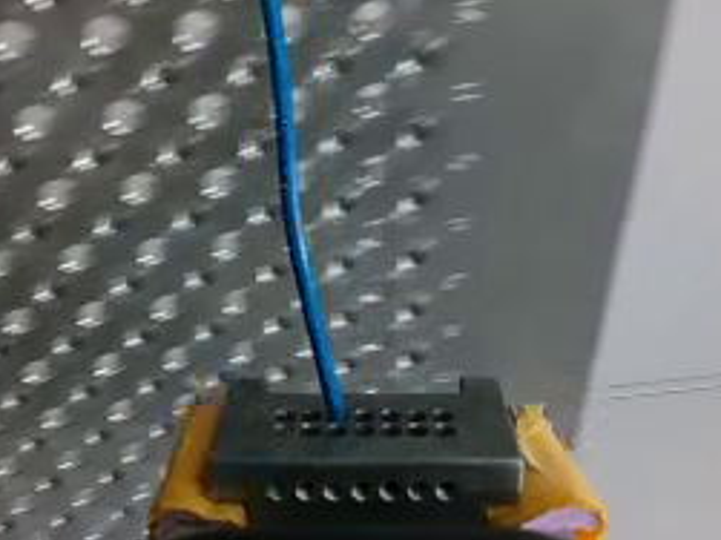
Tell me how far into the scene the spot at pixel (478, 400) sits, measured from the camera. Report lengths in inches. 5 in.
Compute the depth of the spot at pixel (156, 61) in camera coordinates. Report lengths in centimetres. That's 20 cm.
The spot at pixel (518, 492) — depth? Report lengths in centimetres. I'd estimate 11 cm.
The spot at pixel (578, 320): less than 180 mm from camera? Nope.
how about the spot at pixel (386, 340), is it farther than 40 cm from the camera Nope.
